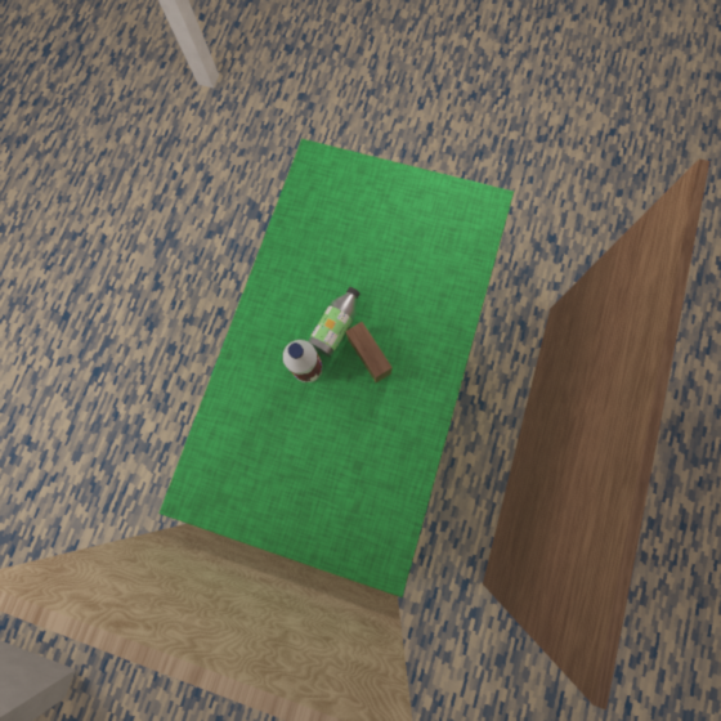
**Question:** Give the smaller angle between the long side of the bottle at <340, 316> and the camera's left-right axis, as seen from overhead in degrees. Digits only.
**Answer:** 60

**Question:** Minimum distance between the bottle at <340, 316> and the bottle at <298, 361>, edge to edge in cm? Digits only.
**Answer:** 1.0

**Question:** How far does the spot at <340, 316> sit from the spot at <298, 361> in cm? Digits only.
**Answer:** 16.4

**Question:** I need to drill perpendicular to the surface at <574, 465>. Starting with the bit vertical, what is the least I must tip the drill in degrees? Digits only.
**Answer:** 90

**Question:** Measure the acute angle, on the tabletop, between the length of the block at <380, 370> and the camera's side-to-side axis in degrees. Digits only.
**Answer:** 58

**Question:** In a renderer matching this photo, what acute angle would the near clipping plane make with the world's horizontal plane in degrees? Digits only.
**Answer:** 13

